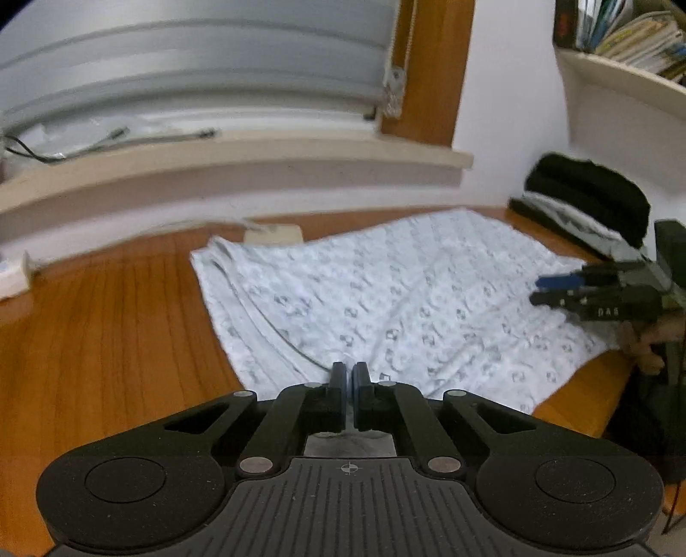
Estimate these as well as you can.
depth of pixel (455,222)
Answer: 0.461 m.
Which is nearer to the camera, would you say: pixel (567,290) or pixel (380,44)?
Answer: Pixel (567,290).
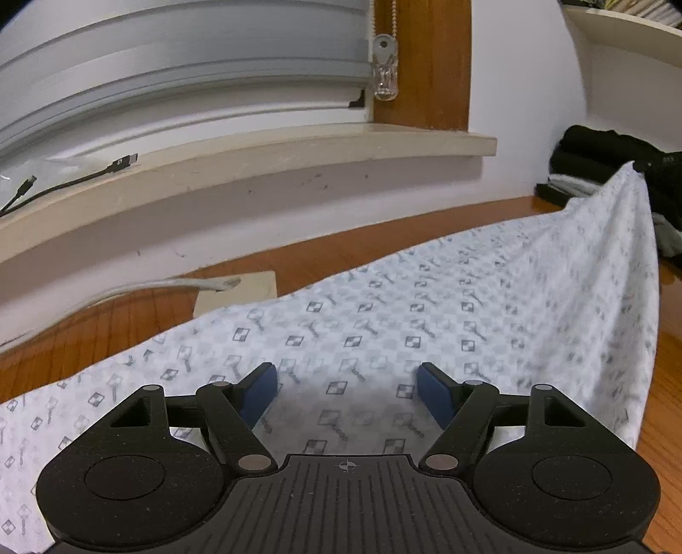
depth of pixel (451,54)
Answer: 0.300 m.
Which is nearer to the camera, would you say: pixel (371,125) or pixel (568,366)?
Answer: Pixel (568,366).
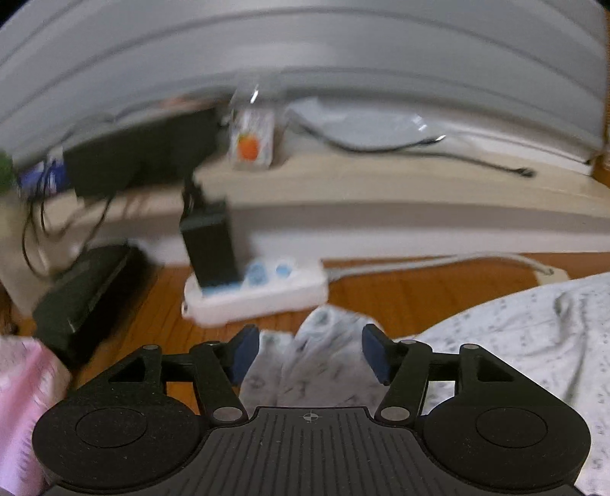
depth of pixel (533,284)
Answer: 0.271 m.
Which is nearer to the camera, would you say: pixel (236,294) or pixel (377,247)?
Answer: Pixel (236,294).
